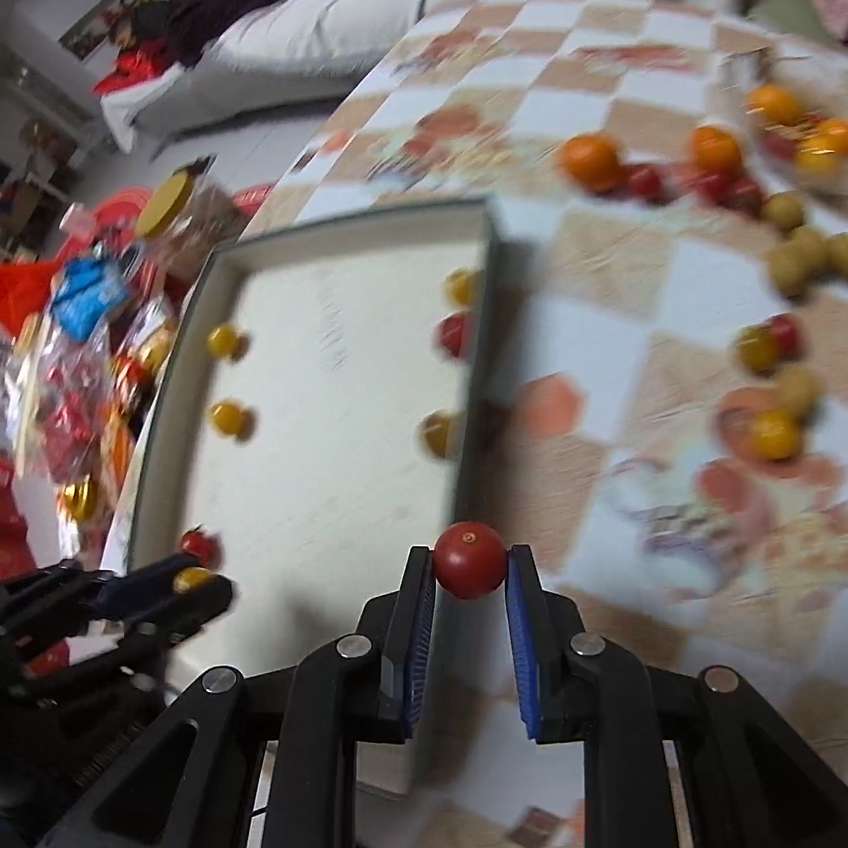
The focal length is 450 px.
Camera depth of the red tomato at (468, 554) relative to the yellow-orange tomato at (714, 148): closer.
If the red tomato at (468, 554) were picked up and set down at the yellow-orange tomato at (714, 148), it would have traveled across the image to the right.
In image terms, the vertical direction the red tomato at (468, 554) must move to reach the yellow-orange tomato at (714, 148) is up.
